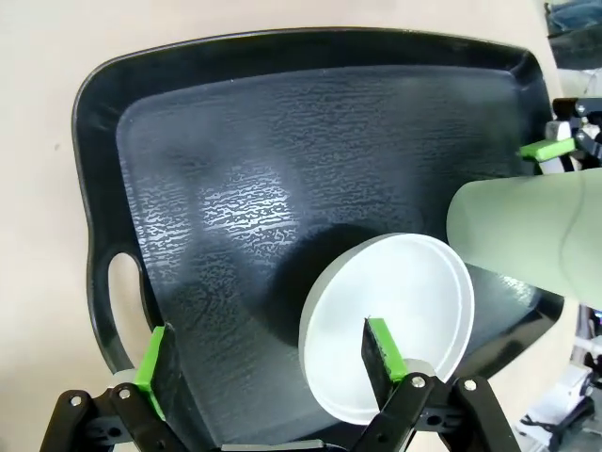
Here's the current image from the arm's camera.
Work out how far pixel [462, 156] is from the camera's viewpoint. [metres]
0.248 metres

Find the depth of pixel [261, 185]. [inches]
7.9 inches

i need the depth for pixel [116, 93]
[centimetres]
15.7 centimetres

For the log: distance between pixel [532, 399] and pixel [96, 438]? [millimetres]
490 millimetres

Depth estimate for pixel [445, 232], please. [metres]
0.248 metres

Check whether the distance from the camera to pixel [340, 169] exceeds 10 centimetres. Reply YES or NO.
YES

